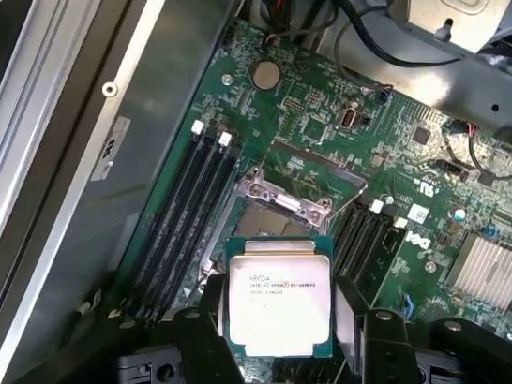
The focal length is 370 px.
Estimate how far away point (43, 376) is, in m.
0.077
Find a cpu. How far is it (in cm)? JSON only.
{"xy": [279, 294], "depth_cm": 13.5}
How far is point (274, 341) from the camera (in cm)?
13.4
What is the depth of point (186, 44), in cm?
20.2
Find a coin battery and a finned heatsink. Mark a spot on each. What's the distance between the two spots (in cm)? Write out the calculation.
Coin battery: pixel (266, 74), depth ≈ 26.4 cm
Finned heatsink: pixel (487, 271), depth ≈ 26.6 cm
Offset across the image ≈ 21.5 cm
Depth offset = 26.6 - 26.4 = 0.2 cm
Total distance = √(offset across the image² + depth offset²) = √(21.5² + 0.2²) = 21.5 cm
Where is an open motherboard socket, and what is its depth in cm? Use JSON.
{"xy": [282, 210], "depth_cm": 26.6}
